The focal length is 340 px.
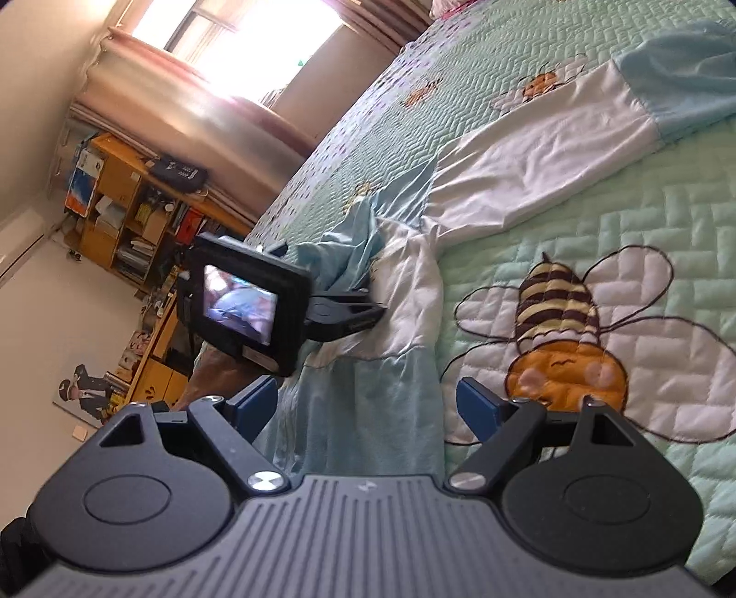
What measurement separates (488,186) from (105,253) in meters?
2.92

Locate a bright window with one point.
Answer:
(239, 41)

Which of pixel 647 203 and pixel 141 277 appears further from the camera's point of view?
pixel 141 277

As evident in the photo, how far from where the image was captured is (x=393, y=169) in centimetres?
51.1

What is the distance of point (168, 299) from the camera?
6.802 feet

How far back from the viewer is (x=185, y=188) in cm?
205.2

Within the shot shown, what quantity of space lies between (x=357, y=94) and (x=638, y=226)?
2.39 meters

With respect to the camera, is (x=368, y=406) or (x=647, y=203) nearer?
(x=647, y=203)

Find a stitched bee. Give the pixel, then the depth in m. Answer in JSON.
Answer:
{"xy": [566, 331], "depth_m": 0.159}

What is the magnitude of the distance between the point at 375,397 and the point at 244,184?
2.36m

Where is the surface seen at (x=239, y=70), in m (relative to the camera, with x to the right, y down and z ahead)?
(-1.007, -1.797, 2.085)

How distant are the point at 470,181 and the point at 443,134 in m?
0.17

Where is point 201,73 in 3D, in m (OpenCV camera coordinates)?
(-1.177, -1.600, 1.801)

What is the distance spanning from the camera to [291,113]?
2121 mm

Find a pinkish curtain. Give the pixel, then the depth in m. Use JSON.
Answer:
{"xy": [192, 110], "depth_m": 1.927}

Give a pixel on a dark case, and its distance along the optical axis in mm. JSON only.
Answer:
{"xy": [176, 172], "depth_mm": 2010}

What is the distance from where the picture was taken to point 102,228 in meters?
2.02

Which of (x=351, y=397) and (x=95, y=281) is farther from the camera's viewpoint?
(x=95, y=281)

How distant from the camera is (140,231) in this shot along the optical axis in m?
2.16

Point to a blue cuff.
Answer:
(681, 87)

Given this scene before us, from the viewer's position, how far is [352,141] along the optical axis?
954 mm

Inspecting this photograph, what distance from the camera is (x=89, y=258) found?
213.0cm

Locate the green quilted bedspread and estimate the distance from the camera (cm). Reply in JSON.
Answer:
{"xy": [575, 239], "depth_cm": 18.3}
